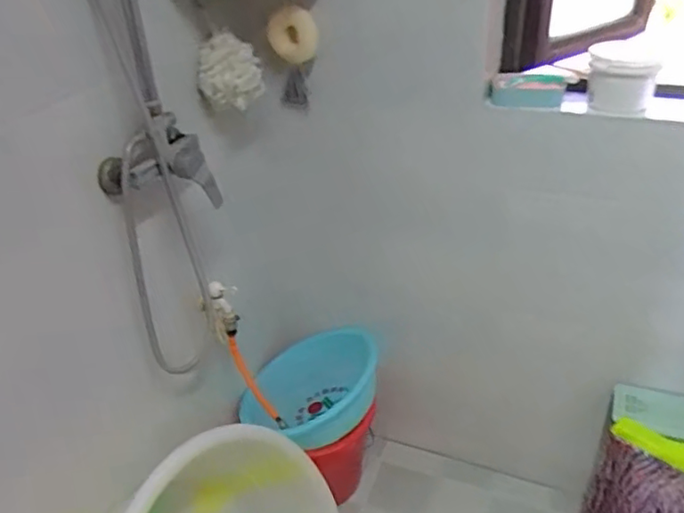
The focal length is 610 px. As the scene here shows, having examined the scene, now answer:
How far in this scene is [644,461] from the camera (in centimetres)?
120.9

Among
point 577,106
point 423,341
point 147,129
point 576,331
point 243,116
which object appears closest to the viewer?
point 147,129

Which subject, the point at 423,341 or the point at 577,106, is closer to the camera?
the point at 577,106

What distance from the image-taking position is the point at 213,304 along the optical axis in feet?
4.219

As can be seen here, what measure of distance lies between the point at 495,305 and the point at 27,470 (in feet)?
3.810

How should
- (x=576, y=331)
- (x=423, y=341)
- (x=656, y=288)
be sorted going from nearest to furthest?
1. (x=656, y=288)
2. (x=576, y=331)
3. (x=423, y=341)

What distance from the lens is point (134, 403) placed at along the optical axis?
1.167 metres

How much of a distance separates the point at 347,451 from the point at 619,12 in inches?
47.47

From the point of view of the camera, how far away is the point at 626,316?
1537 mm

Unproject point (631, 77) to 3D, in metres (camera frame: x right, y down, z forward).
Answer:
(0.502, -0.309, 1.057)

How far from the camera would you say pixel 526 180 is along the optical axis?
1362 mm

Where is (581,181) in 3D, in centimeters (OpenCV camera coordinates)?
(52.1, -16.4, 132.9)

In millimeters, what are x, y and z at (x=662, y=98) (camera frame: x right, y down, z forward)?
(575, -284, 1094)

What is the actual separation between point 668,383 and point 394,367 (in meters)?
0.720

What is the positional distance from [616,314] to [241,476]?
1.000 meters

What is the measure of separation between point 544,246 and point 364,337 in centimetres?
50.1

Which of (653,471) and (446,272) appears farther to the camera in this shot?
(446,272)

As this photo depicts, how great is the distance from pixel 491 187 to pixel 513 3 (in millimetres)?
430

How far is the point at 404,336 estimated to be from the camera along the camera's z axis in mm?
1791

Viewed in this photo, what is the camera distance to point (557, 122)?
1186 millimetres

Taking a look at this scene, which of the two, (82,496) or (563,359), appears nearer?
(82,496)

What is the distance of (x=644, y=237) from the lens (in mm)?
1400

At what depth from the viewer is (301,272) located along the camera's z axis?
1.754 metres
